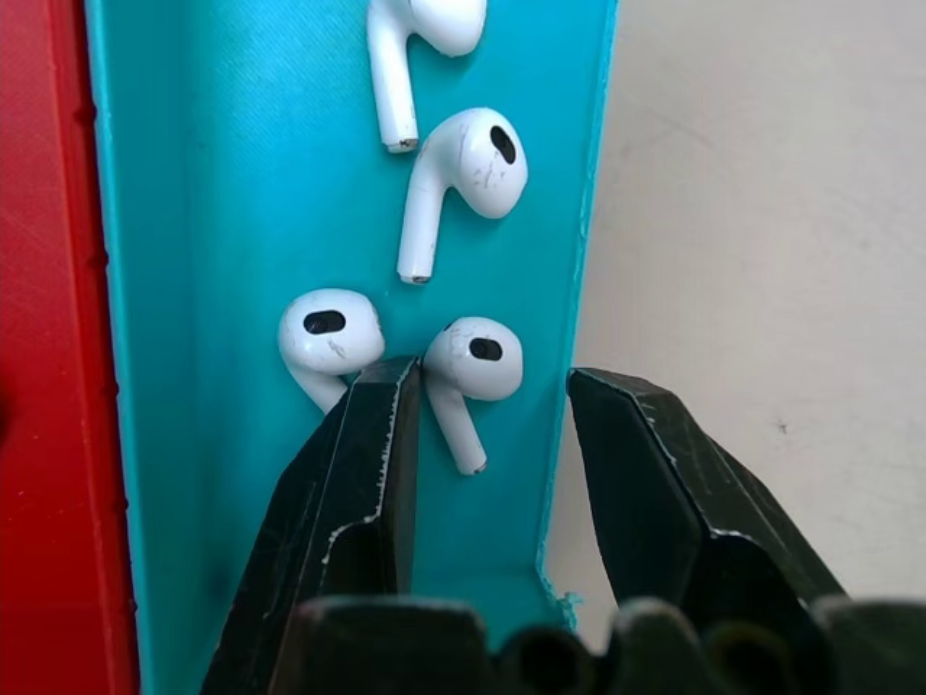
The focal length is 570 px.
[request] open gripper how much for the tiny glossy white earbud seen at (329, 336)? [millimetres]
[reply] 17 mm
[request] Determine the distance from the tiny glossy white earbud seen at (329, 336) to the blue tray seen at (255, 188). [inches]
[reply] 1.1 in
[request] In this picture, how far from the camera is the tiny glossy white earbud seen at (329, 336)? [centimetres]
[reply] 8.8 cm
